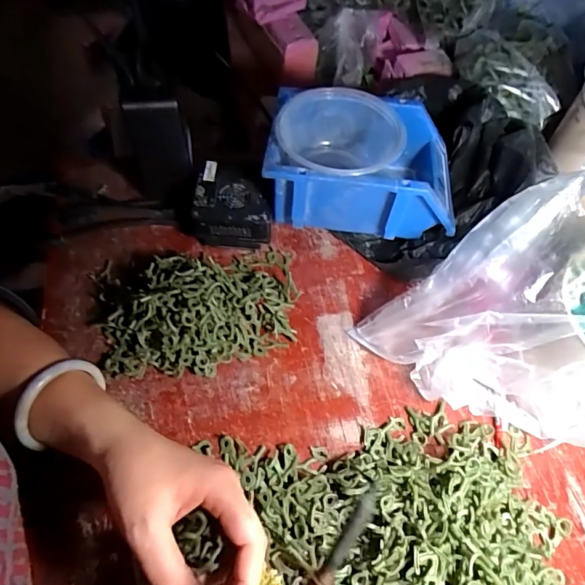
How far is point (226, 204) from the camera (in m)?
0.42
